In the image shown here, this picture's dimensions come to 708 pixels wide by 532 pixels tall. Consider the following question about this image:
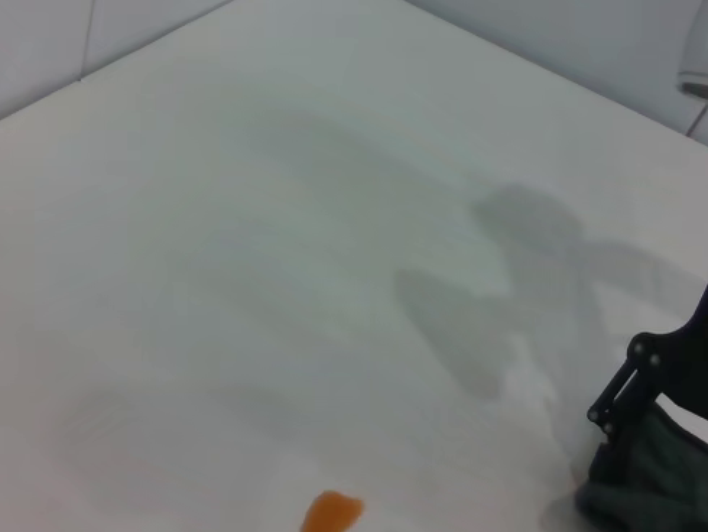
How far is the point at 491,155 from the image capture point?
2.288ft

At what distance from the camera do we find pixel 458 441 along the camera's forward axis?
1.505 ft

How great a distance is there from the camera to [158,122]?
582 millimetres

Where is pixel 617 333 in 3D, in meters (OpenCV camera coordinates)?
(0.167, 0.043, 0.576)

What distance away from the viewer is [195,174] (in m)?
0.552

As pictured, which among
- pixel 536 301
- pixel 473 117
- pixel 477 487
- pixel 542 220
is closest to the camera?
pixel 477 487

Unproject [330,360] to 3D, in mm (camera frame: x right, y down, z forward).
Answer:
(-13, 51, 470)

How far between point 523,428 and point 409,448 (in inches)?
2.94

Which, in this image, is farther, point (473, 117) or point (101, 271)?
point (473, 117)

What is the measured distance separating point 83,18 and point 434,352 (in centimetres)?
30.5

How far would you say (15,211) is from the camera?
47.3 centimetres

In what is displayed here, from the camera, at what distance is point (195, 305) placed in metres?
0.466

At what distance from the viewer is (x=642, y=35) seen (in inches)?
32.16

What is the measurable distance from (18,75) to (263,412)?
26.5 centimetres

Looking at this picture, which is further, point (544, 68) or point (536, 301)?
point (544, 68)

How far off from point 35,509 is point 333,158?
0.339m

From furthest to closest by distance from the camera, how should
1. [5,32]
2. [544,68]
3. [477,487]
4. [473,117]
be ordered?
1. [544,68]
2. [473,117]
3. [5,32]
4. [477,487]

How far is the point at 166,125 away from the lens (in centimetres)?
58.2

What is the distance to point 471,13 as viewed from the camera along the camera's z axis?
868mm

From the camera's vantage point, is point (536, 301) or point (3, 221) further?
point (536, 301)

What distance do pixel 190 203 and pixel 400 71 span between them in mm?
297

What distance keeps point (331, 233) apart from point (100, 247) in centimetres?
14.8

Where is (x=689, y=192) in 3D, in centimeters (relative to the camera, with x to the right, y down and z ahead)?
(28.0, -6.2, 76.0)
